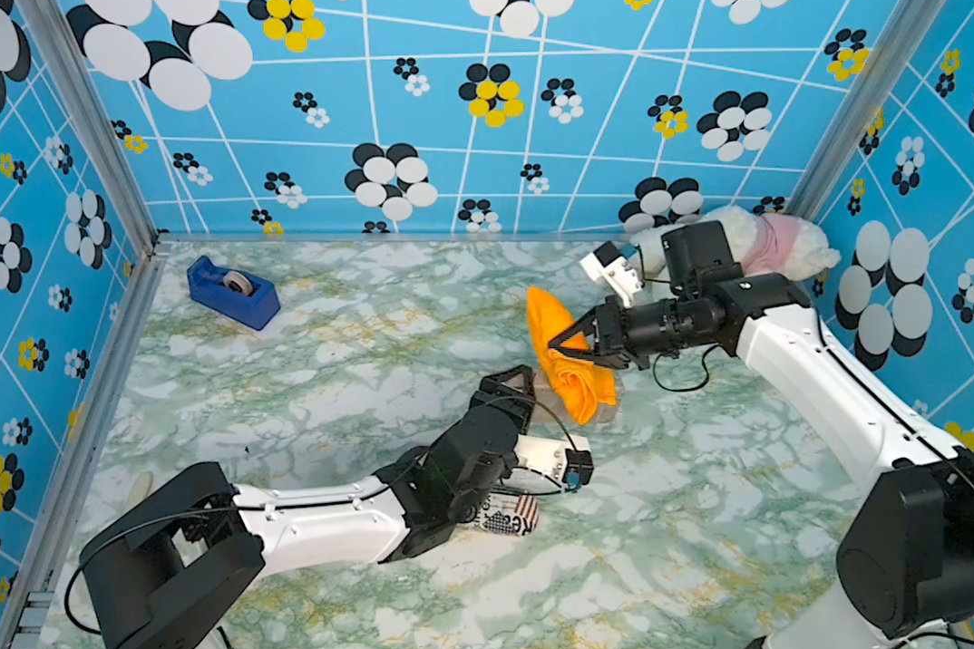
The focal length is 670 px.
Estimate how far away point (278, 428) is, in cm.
99.0
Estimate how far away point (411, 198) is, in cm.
120.8
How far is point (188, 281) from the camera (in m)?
1.103
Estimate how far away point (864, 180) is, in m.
1.051
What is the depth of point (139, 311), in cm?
115.4
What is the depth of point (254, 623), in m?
0.819
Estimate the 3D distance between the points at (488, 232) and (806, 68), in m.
0.570
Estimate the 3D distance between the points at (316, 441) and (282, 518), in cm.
47.1
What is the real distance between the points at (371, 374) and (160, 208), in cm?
52.5
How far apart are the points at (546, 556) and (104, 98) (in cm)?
93.8
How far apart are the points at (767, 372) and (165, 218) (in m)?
1.044
